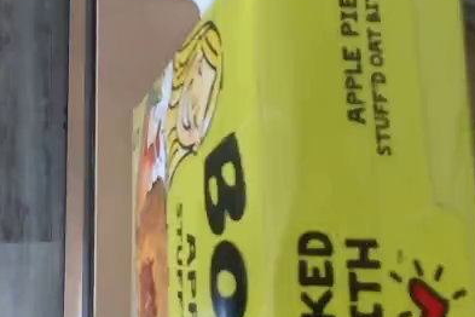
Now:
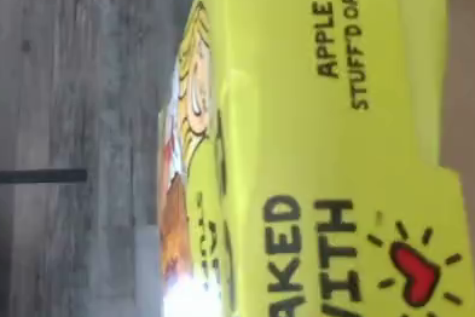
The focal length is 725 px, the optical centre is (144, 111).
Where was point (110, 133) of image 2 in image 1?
out of view
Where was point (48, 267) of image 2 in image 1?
out of view
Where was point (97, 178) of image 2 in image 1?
out of view
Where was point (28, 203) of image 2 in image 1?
out of view
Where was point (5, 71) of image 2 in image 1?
out of view
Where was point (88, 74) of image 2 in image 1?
out of view
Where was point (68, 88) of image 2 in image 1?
out of view
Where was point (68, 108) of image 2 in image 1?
out of view
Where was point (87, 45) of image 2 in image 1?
out of view
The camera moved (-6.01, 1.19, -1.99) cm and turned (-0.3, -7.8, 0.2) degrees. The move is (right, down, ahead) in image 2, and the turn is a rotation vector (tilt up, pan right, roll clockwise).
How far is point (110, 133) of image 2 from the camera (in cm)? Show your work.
In image 1: out of view, so can't triangulate
Depth ≈ 105.6 cm
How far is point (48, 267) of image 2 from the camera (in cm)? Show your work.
In image 1: out of view, so can't triangulate
Depth ≈ 100.5 cm
